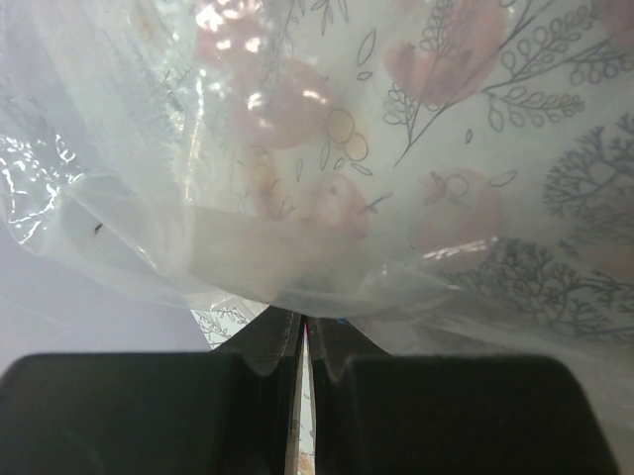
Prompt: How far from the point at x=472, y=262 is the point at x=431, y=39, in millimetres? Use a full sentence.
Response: The Euclidean distance from the point at x=431, y=39 to the point at x=472, y=262 measures 53 mm.

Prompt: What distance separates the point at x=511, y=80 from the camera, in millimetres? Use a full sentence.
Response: The point at x=511, y=80 sits 75 mm from the camera.

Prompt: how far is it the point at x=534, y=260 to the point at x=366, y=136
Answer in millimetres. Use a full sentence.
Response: Going straight from the point at x=534, y=260 to the point at x=366, y=136 covers 51 mm.

